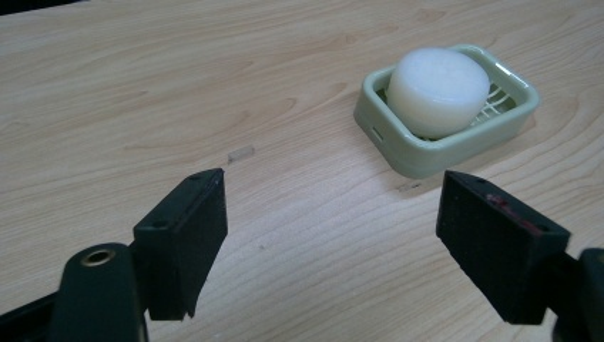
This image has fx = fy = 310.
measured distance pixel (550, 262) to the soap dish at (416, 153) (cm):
15
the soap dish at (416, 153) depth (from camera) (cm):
21
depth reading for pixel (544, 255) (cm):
7
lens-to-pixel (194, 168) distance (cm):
23
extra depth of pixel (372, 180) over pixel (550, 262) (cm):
16
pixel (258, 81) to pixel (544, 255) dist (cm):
25
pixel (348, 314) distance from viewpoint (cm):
18
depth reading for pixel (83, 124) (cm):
25
